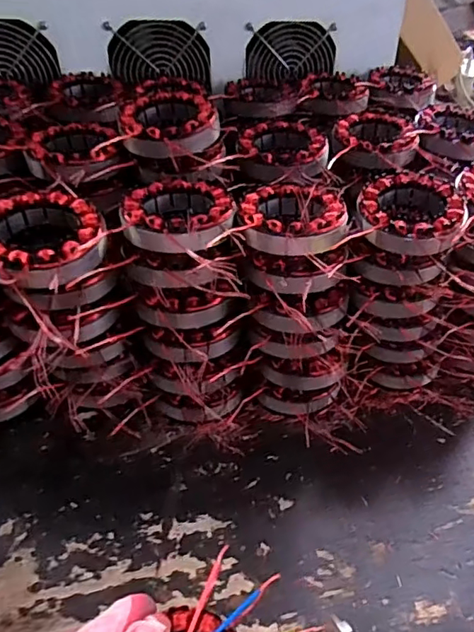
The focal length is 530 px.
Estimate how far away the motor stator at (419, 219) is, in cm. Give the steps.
Endpoints: (356, 213), (467, 213)
Actual size ~ 9.3 cm
Size in the image = 467 - 356 = 111 px
Depth = focal length * actual size / size in the image = 530 * 9.3 / 111 = 44.4 cm
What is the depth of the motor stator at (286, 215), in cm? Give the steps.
Endpoints: (240, 220), (348, 220)
Actual size ~ 8.7 cm
Size in the image = 348 - 240 = 108 px
Depth = focal length * actual size / size in the image = 530 * 8.7 / 108 = 42.7 cm
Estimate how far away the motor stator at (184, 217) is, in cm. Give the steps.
Endpoints: (119, 213), (235, 213)
Actual size ~ 9.2 cm
Size in the image = 235 - 119 = 116 px
Depth = focal length * actual size / size in the image = 530 * 9.2 / 116 = 42.0 cm
